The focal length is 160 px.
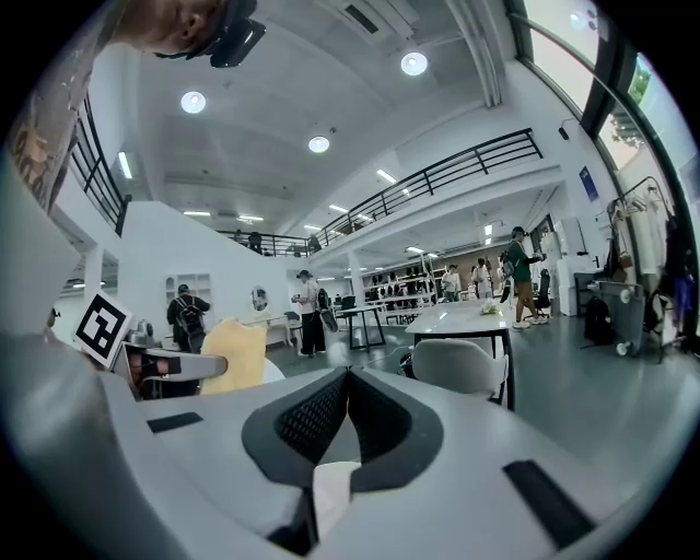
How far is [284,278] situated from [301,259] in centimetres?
152.7

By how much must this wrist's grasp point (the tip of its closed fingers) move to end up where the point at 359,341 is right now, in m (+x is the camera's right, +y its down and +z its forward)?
(0.136, 1.084, 3.114)

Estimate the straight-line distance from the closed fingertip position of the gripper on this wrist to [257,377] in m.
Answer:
0.185

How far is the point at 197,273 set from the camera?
8.197ft

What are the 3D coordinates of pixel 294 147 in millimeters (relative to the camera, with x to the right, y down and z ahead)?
(-1678, -3987, 3858)

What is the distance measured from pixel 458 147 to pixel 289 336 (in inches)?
230.64

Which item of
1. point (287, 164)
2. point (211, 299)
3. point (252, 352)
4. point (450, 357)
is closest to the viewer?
point (252, 352)

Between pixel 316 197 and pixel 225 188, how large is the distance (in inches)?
134.46

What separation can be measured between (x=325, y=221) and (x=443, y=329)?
798.8cm

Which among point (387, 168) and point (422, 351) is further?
point (387, 168)

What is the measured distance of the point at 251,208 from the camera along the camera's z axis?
5965 mm

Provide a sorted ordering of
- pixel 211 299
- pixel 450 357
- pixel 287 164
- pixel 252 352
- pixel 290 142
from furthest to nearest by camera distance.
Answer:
1. pixel 287 164
2. pixel 290 142
3. pixel 211 299
4. pixel 450 357
5. pixel 252 352

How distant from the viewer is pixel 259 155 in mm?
3850

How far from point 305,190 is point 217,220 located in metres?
4.325

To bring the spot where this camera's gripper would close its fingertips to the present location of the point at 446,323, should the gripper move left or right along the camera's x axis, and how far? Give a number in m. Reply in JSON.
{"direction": "right", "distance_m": 0.615}

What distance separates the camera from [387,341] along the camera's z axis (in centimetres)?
294.3

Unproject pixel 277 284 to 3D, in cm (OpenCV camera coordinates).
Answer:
(-194.5, 0.2, 406.8)

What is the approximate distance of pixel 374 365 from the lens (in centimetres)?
203.4

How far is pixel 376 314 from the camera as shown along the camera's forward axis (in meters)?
2.831

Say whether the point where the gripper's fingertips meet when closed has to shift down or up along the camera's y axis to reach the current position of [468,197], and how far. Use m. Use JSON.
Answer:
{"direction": "up", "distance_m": 1.680}

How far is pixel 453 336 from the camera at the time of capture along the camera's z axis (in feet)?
2.604

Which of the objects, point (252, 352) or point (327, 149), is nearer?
point (252, 352)

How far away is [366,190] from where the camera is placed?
6.112 metres

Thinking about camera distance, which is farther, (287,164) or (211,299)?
(287,164)

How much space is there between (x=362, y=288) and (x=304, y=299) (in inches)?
81.11

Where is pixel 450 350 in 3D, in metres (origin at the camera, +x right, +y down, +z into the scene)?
(0.346, 0.234, 0.522)

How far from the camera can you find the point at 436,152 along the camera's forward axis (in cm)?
308.0
